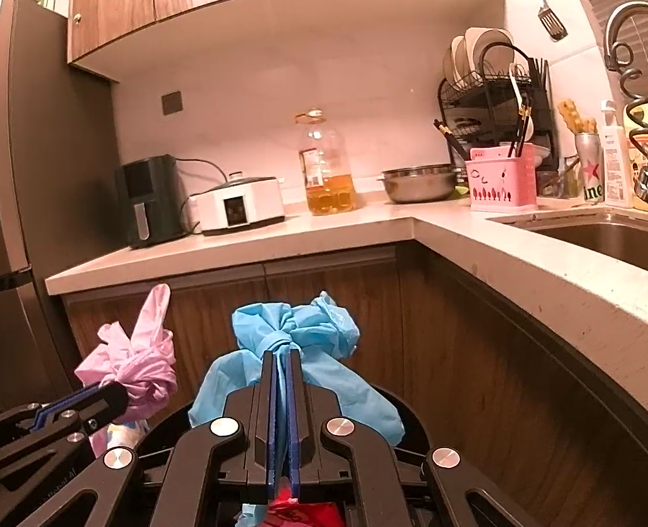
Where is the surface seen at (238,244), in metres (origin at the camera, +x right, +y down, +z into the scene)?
(-0.183, -0.041, 0.718)

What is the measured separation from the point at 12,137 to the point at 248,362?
40.11 inches

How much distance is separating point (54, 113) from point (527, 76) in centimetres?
149.6

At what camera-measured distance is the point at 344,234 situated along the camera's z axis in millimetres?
713

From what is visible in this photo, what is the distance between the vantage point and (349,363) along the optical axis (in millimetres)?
795

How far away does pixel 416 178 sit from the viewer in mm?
1016

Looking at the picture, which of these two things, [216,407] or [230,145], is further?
[230,145]

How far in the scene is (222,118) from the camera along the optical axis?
1189 millimetres

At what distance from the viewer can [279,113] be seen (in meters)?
1.19

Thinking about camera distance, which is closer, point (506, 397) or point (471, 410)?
point (506, 397)

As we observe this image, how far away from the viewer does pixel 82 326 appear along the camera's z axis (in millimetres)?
774

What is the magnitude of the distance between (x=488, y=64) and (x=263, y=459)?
111.1cm

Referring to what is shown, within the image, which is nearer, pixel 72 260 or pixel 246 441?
pixel 246 441

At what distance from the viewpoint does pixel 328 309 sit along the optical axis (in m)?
0.16

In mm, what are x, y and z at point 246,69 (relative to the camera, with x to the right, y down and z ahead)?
(-279, -764, 1150)

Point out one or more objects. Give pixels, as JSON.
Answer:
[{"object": "black bin", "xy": [407, 425]}]

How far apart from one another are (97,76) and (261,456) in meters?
1.51

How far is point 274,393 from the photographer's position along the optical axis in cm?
10.1
